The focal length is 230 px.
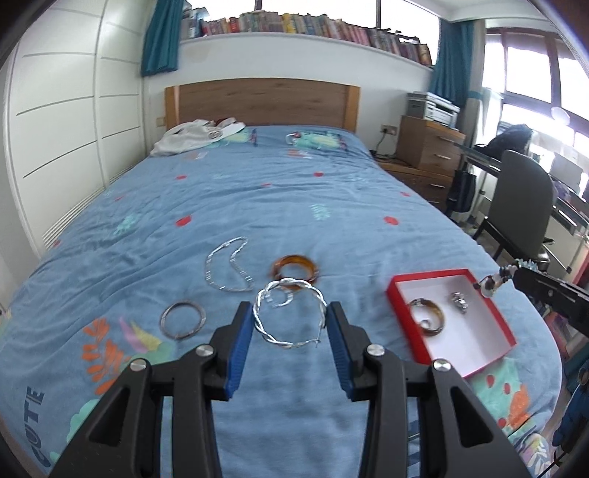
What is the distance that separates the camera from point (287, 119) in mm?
1621

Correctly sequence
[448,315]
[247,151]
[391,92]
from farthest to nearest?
[391,92]
[247,151]
[448,315]

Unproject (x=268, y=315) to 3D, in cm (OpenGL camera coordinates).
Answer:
(-3.7, -11.2, -31.9)

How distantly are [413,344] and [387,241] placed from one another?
286 millimetres

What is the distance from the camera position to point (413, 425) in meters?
0.179

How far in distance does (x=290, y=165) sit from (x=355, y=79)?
1.265 metres

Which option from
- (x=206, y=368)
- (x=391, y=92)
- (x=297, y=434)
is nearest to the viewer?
(x=206, y=368)

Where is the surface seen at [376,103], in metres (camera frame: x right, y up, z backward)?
(0.710, 1.185, -1.641)

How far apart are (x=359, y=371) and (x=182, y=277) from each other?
365 mm

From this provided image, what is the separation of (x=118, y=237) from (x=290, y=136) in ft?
3.847

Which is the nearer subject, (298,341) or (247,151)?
(298,341)

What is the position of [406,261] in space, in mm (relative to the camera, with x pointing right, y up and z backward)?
(239, -46, -446)

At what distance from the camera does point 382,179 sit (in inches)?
37.54

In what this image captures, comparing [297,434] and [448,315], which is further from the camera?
[448,315]

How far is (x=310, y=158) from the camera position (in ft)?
3.616

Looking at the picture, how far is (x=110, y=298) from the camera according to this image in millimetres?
297

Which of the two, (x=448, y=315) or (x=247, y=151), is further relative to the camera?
(x=247, y=151)

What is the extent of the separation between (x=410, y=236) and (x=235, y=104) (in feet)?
5.293

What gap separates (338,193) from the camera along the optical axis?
2.414ft

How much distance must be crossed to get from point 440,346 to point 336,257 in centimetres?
25.6

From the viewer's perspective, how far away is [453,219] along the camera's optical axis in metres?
1.768

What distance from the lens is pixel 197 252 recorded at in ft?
1.371

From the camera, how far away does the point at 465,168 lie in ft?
4.924
